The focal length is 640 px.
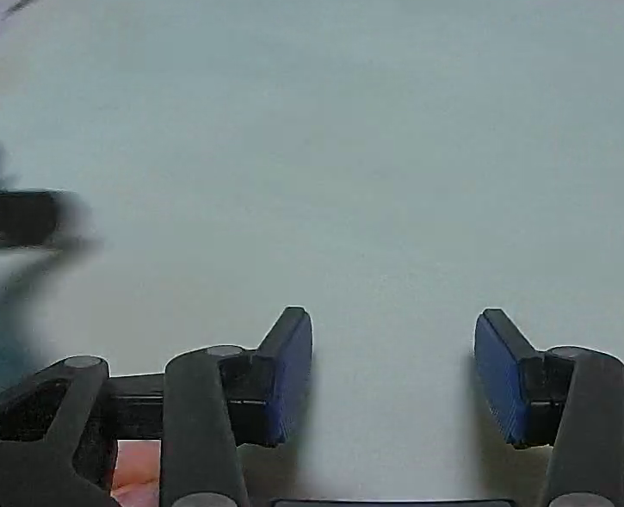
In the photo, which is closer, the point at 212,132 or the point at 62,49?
the point at 212,132

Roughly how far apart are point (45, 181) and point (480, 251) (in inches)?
7.08

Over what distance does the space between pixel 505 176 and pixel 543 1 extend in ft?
0.502

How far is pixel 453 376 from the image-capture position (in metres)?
0.157

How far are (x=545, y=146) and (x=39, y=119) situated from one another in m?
0.226

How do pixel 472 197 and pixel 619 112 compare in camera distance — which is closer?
pixel 472 197

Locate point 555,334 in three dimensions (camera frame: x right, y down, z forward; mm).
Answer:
(63, 22, 158)

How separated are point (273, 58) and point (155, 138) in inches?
2.70

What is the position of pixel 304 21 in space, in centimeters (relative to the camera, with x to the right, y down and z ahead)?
(-0.5, -11.4, 30.3)

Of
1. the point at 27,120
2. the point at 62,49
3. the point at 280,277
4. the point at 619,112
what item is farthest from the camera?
the point at 62,49

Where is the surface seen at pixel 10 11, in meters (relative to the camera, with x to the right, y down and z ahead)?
(-0.196, -0.145, 0.354)

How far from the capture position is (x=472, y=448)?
14.6cm

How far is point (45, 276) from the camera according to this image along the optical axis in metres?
0.218

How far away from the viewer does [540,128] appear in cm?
24.0

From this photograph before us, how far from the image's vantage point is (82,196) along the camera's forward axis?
0.244 meters

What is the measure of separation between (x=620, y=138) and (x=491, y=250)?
0.325 ft

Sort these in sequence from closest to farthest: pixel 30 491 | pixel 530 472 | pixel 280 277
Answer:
pixel 30 491, pixel 530 472, pixel 280 277

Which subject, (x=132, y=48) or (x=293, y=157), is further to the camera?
(x=132, y=48)

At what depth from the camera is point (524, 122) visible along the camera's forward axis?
0.797 ft

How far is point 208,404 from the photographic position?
8.4 centimetres

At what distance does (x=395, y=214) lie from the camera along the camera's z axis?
7.56 inches

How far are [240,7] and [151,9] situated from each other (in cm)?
5.4

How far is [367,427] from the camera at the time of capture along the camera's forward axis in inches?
5.99
